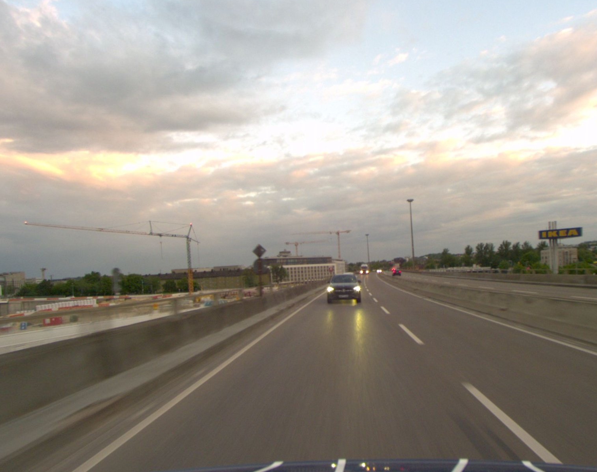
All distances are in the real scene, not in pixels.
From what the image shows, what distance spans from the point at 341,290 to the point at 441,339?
10.6 m

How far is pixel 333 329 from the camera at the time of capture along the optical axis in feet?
34.3

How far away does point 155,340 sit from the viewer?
261 inches

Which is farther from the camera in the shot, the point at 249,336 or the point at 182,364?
the point at 249,336

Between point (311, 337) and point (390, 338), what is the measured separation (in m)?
2.15

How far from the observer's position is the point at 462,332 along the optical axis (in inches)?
351

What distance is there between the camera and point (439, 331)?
925cm

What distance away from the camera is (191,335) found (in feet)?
25.9

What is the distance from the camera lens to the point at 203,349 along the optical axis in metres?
7.78

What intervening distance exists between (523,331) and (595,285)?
1623cm

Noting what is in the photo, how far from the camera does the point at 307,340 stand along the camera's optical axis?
8968 mm

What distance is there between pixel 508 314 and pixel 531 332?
106 inches

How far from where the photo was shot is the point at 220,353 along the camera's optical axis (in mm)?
7591

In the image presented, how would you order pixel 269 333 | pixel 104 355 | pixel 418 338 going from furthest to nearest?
1. pixel 269 333
2. pixel 418 338
3. pixel 104 355

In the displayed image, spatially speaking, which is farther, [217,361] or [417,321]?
[417,321]

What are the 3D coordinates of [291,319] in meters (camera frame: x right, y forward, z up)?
(-0.19, 13.39, -3.14)

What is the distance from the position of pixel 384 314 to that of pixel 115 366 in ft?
33.6

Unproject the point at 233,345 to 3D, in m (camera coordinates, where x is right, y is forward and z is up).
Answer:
(-1.47, 8.42, -2.56)

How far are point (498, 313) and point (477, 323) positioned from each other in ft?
6.47

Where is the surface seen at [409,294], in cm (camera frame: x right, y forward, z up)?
(802, 2455, -412)

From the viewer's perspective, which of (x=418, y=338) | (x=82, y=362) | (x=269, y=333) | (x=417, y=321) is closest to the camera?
(x=82, y=362)

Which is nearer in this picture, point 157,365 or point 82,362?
point 82,362

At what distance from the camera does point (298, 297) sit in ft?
75.4
